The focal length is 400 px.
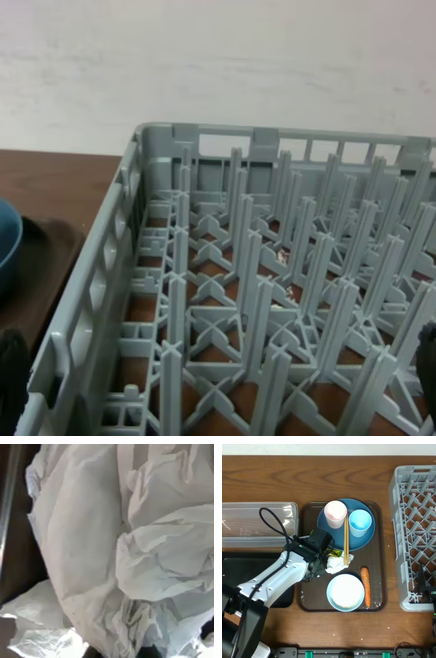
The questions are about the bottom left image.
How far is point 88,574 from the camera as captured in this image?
0.283ft

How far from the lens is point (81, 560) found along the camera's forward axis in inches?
3.40

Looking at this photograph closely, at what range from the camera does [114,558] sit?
0.09 meters

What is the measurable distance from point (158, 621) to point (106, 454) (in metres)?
0.04

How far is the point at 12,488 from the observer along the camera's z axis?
0.10 meters

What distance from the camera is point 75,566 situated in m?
0.09

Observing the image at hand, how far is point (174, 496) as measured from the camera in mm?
85

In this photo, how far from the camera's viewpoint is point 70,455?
88 mm

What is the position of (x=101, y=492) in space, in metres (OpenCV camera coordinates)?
(-0.001, -0.013, 0.086)

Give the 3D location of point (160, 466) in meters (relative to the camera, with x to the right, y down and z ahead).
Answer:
(0.011, -0.018, 0.084)

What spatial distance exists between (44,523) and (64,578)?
0.045ft

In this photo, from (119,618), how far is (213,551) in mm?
26

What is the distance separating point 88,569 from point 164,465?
28 mm

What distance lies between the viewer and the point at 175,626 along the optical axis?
0.302ft

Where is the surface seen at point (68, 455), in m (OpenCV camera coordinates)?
(-0.009, -0.021, 0.088)

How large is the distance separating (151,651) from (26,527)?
0.155 feet

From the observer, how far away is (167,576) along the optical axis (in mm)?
86
